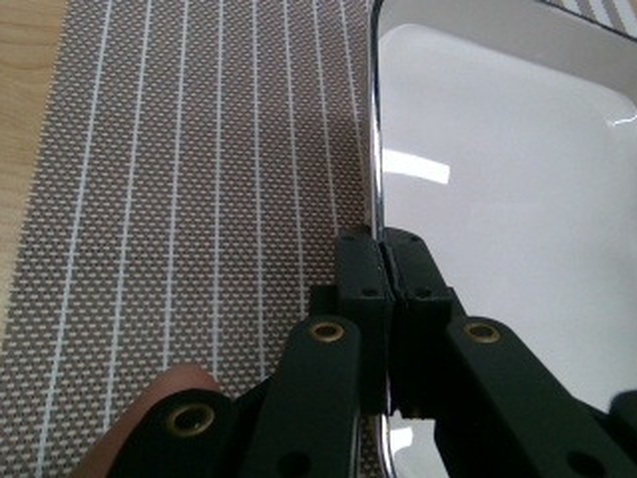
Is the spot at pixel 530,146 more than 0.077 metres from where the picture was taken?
yes

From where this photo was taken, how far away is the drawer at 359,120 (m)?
not visible

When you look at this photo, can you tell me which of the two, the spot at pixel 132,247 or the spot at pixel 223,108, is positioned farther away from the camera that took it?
the spot at pixel 223,108

